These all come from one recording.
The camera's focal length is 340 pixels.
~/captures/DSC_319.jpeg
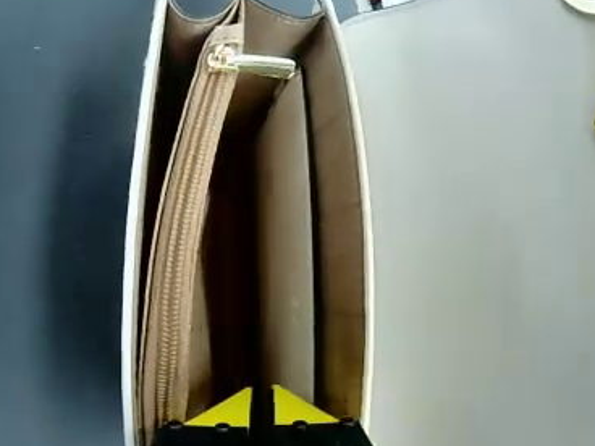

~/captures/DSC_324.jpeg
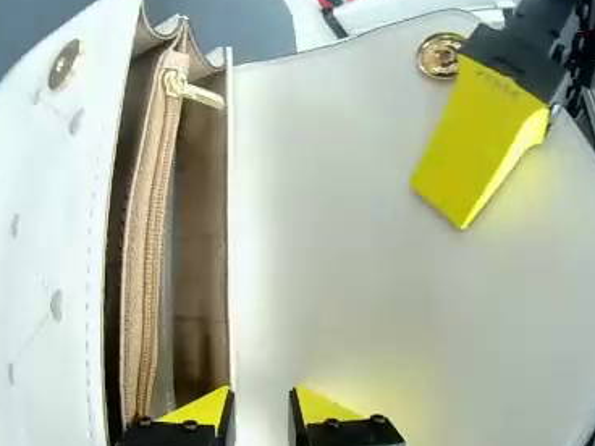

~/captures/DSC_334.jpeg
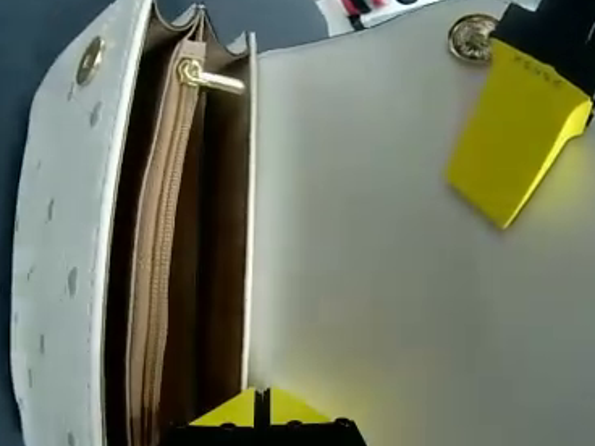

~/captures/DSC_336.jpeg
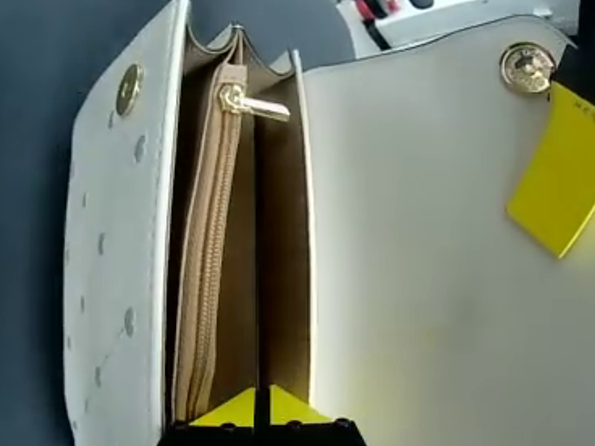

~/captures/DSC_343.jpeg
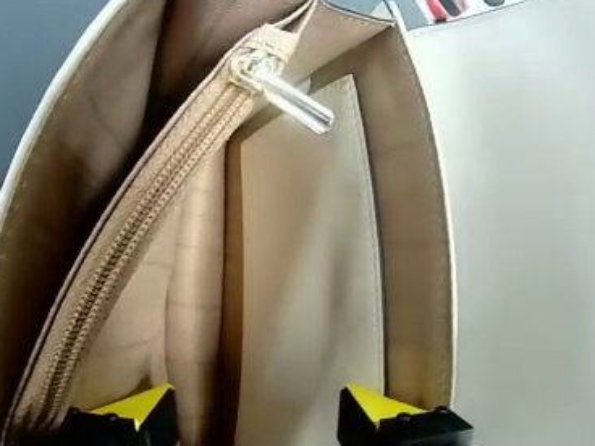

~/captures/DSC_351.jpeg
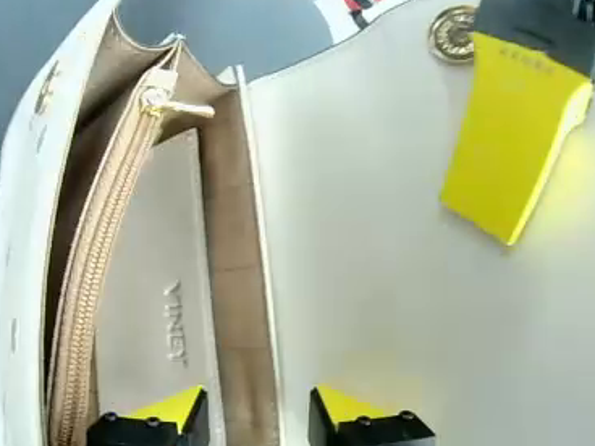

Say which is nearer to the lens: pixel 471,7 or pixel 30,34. pixel 471,7
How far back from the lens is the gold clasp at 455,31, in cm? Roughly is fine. 8 cm
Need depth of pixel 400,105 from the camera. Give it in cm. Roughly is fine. 9 cm
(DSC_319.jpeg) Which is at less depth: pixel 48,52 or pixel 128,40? pixel 48,52
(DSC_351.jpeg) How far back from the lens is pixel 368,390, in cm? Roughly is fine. 9 cm
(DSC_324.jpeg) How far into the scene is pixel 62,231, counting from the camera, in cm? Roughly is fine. 7 cm
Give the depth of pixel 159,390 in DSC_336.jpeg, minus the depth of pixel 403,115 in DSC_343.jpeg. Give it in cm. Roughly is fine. -4 cm
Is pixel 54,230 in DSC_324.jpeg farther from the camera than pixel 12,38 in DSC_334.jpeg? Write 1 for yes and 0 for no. 0
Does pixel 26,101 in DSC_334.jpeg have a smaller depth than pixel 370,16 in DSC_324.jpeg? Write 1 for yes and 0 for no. 1
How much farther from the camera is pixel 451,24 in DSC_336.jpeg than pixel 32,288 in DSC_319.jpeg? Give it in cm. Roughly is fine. 266 cm
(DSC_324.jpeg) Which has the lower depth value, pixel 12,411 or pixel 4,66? pixel 12,411
